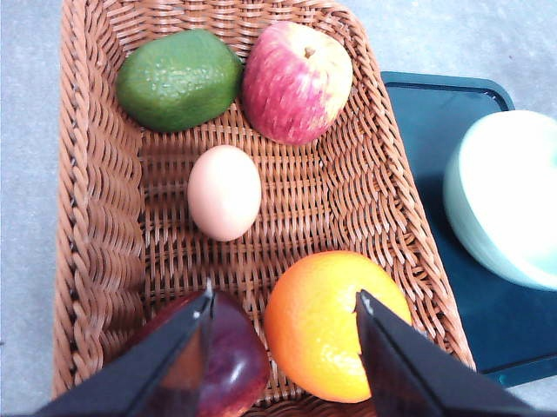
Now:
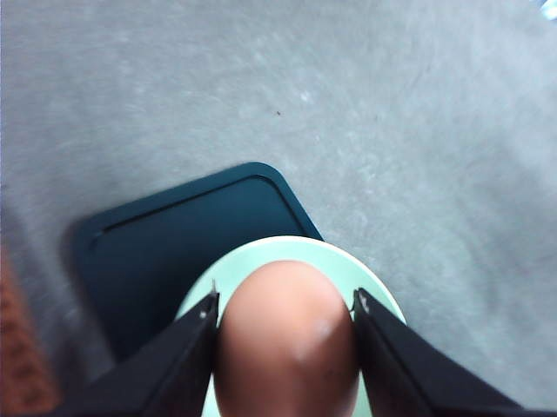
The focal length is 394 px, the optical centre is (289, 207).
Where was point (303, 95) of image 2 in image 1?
[531, 51]
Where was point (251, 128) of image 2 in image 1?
[489, 59]
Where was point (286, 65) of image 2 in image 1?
[521, 25]
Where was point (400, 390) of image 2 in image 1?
on the gripper
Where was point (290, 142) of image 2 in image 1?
[516, 80]
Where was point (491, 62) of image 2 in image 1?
out of view
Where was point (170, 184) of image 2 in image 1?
[428, 74]
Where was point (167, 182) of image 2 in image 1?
[426, 71]
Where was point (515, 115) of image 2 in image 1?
out of view
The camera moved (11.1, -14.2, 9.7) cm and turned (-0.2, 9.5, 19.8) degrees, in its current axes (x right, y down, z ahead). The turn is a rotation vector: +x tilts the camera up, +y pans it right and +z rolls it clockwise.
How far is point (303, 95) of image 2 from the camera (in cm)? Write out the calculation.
In image 1: (531, 51)
Lens distortion: small
Corrected for the turn = (531, 51) rotated by (0.2, -9.5, -19.8) degrees = (390, 3)
Parallax in y = 3 - 95 = -92 px
Pixels from centre = 3 - 207 = -204 px
Depth = (focal length * move down - pixels from centre * move ahead) / parallax = (394 * (-14.2) - (-204) * 9.7) / (-92) = (-5594.8 - (-1978.8)) / (-92) = -3616 / (-92) = 39.3 cm
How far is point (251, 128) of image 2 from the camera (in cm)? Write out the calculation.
In image 1: (489, 59)
Lens distortion: small
Corrected for the turn = (489, 59) rotated by (0.2, -9.5, -19.8) degrees = (357, 21)
Parallax in y = 21 - 128 = -107 px
Pixels from centre = 21 - 207 = -186 px
Depth = (focal length * move down - pixels from centre * move ahead) / parallax = (394 * (-14.2) - (-186) * 9.7) / (-107) = (-5594.8 - (-1804.2)) / (-107) = -3790.6 / (-107) = 35.4 cm
